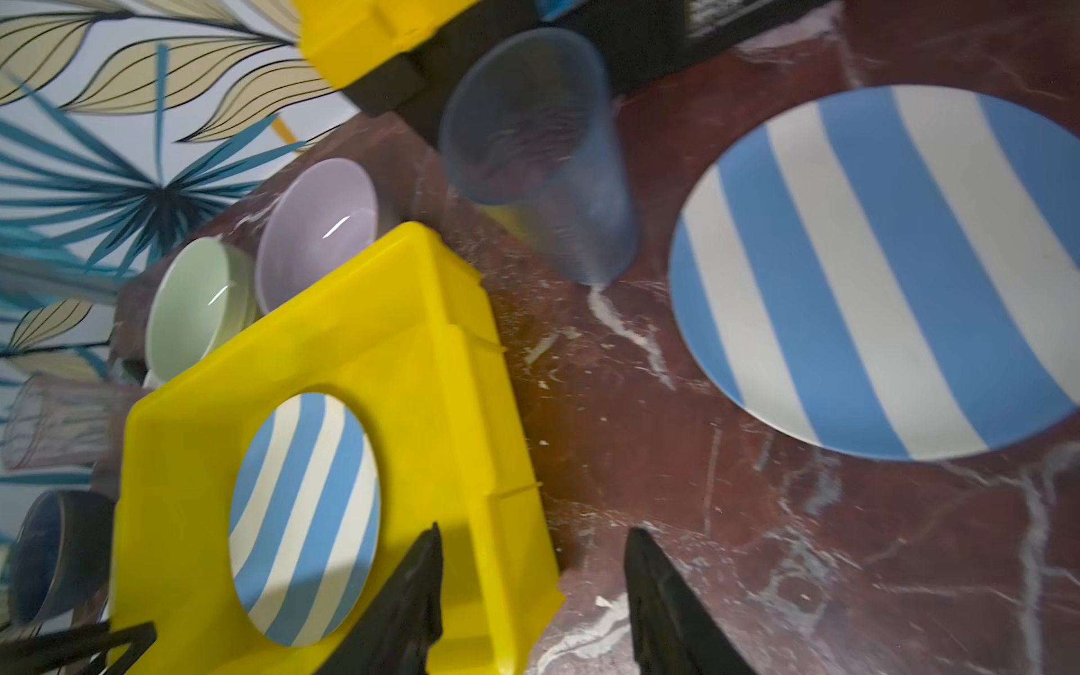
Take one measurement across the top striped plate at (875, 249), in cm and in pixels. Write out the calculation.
Physical size ≈ 20.5 cm
Opposite edges: (874, 88), (874, 457)
Size in pixels = 457 - 88 = 369 px
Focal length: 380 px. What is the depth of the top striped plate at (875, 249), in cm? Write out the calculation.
Depth = focal length * physical size / size in pixels = 380 * 20.5 / 369 = 21.1 cm
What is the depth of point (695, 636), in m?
0.06
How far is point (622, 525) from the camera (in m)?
0.25
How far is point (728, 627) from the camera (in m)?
0.22
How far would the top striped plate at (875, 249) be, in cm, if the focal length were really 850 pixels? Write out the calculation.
Depth = focal length * physical size / size in pixels = 850 * 20.5 / 369 = 47.2 cm
